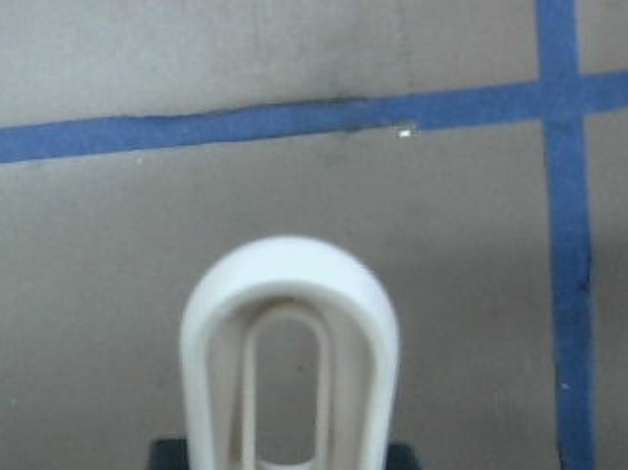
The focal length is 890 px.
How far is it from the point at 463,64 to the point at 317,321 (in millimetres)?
122

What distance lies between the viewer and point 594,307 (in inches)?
9.58

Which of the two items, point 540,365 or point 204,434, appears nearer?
point 204,434

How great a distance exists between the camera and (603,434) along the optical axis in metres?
0.246

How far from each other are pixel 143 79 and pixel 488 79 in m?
0.092

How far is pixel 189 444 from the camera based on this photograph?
137mm

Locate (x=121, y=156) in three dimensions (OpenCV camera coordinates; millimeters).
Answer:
(-54, -22, 247)

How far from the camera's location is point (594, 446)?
0.807 feet

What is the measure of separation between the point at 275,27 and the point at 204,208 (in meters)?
0.052

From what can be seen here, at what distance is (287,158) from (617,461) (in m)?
0.121

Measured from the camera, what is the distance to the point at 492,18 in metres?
0.238

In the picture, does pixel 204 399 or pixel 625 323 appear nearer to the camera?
pixel 204 399

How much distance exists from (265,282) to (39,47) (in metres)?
0.151

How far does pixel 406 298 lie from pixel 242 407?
0.356 feet

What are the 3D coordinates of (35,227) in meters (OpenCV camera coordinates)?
(-0.080, -0.002, 0.249)

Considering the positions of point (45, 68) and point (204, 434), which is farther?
point (45, 68)

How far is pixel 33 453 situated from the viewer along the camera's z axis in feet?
0.834

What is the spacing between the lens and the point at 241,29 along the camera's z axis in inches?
9.51

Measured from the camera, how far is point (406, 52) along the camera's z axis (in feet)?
0.787

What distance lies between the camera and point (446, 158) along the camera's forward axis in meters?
0.242

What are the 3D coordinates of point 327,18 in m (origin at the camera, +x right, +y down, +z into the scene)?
(0.003, -0.057, 0.240)
